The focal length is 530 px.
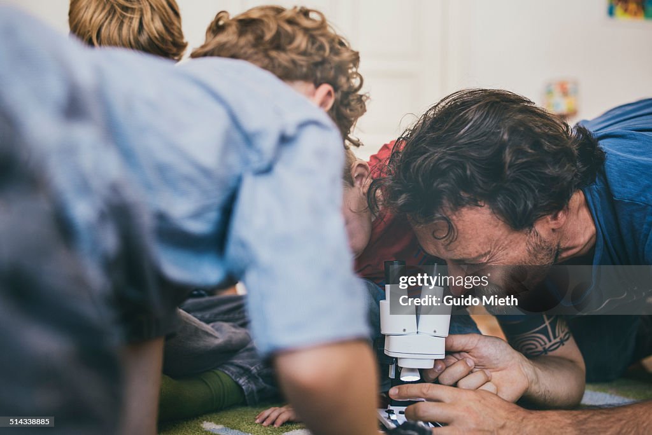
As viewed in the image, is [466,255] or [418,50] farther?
[418,50]

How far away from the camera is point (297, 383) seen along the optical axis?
368 mm

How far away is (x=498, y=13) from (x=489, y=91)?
22.6 inches

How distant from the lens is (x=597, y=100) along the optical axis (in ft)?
4.99

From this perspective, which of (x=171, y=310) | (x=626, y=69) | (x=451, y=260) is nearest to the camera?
(x=171, y=310)

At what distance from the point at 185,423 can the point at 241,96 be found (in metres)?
0.59

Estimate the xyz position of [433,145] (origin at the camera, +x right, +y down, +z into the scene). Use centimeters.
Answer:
(15, -10, 77)

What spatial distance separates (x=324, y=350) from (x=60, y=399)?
17cm

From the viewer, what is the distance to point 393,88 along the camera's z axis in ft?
3.04

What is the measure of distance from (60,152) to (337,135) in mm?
201

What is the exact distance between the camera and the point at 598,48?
4.81 feet

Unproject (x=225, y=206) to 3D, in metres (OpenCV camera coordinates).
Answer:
(-0.08, -0.01, 0.41)

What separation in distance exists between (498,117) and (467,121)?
44mm

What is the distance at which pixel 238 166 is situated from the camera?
399 millimetres

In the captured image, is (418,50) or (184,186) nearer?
(184,186)

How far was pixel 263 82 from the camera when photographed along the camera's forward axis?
0.43 meters

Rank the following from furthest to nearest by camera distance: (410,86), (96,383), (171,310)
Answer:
(410,86), (171,310), (96,383)

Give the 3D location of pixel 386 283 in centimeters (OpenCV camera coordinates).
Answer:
(8, 9, 74)

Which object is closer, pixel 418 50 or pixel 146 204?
pixel 146 204

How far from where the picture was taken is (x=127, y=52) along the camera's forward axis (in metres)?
0.41

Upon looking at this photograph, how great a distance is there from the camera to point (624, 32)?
1.46 metres

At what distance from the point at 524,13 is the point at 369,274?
888 millimetres

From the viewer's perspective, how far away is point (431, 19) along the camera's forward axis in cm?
106
